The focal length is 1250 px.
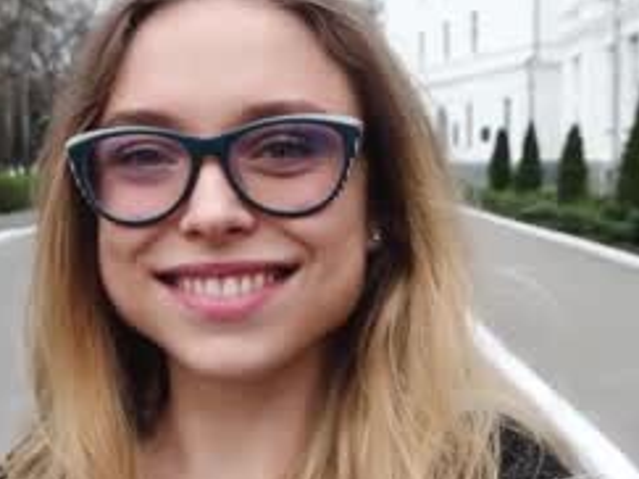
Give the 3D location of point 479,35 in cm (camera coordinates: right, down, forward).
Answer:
(764, -976, 6109)

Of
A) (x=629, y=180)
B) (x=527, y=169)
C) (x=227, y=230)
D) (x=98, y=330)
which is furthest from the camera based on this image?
(x=527, y=169)

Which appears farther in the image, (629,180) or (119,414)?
(629,180)

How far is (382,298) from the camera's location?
64.5 inches

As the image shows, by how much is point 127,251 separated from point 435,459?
0.46 meters

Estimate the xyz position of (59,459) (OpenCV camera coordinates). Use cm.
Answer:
(-35, 30, 167)

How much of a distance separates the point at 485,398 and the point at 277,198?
370 mm

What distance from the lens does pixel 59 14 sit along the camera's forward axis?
52.4 metres

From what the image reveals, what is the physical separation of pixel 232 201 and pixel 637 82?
33475 mm

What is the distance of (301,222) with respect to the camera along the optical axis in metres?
1.49

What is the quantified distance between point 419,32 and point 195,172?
69.4 metres

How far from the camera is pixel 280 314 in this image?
4.87 feet

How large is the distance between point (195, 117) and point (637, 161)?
21898mm

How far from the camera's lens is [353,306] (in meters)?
1.59

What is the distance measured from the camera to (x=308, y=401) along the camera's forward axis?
1618mm

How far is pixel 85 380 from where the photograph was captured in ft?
5.81

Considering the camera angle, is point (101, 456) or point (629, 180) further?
point (629, 180)

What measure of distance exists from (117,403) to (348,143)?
0.53 metres

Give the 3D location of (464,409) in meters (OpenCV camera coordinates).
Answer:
(0.18, 0.21, 1.55)

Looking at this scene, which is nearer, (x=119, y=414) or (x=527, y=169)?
(x=119, y=414)

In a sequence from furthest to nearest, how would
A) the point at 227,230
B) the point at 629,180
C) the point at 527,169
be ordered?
the point at 527,169, the point at 629,180, the point at 227,230

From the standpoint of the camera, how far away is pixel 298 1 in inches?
59.4

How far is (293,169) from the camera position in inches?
58.6
